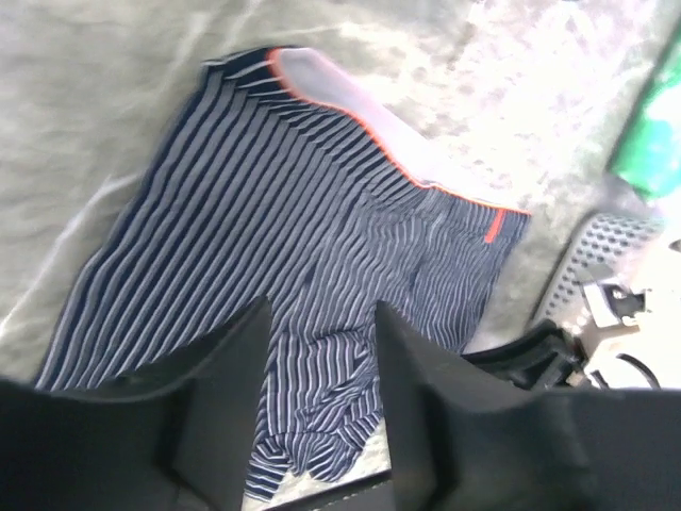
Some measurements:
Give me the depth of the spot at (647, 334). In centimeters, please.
Around 28.4 cm.
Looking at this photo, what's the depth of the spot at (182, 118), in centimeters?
Roughly 16.8 cm from the viewpoint.
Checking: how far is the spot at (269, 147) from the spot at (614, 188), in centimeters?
roughly 47.8 cm
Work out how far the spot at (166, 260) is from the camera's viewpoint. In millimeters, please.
The depth is 187 mm.
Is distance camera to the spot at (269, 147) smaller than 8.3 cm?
No.
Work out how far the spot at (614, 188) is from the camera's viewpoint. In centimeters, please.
Somewhere near 50.1 cm.
